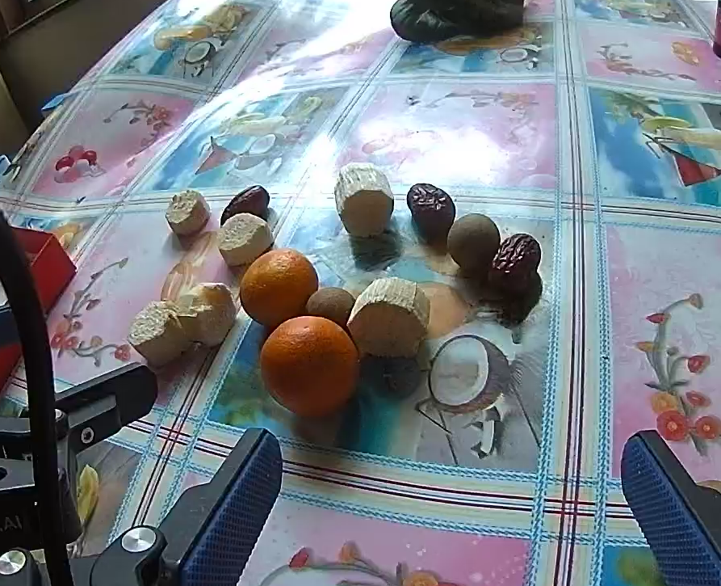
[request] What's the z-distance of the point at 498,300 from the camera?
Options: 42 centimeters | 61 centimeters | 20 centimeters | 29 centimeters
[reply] 20 centimeters
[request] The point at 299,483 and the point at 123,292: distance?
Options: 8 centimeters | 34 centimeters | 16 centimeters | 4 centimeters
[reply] 16 centimeters
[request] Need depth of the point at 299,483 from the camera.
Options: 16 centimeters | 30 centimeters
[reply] 16 centimeters
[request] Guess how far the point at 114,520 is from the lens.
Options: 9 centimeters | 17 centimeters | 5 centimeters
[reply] 17 centimeters
